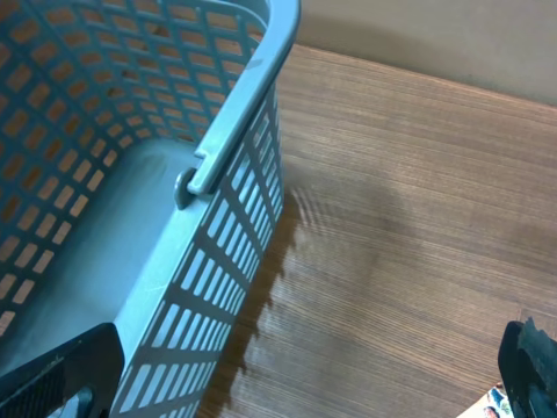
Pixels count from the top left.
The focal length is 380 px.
Query: I want to know how far the point at (56, 17) is from the basket @ (115, 174). Reply in plain English.
Result: The 3D distance between the point at (56, 17) and the basket @ (115, 174) comes to 0.211 m.
Query: quick q: the point at (109, 292) under 0.3 m from the cam?
Result: nope
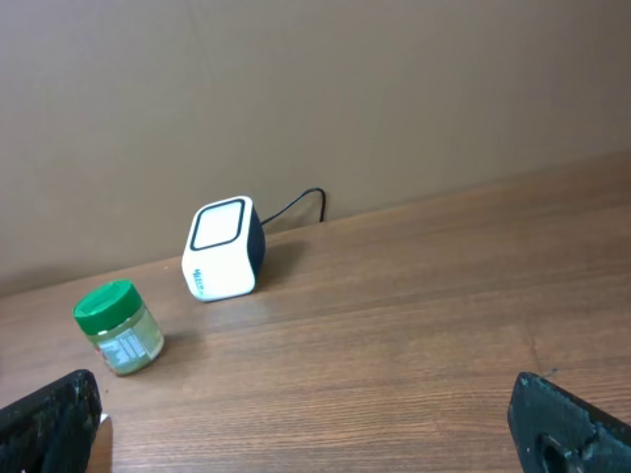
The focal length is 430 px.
Query: I want to know how far the point at (303, 59) is from the green-lidded jar @ (120, 327). Reply in plain English.
Result: The 3D distance between the point at (303, 59) and the green-lidded jar @ (120, 327) comes to 0.389 m.
Query: quick q: the green-lidded jar @ (120, 327) under 0.24 m from the cam?
Result: nope
